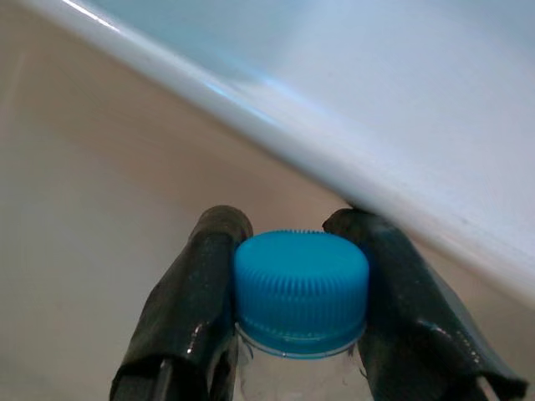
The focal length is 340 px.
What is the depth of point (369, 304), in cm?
6.8
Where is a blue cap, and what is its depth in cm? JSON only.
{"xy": [302, 281], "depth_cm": 6.1}
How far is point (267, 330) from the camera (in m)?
0.063
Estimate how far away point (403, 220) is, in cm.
8.2
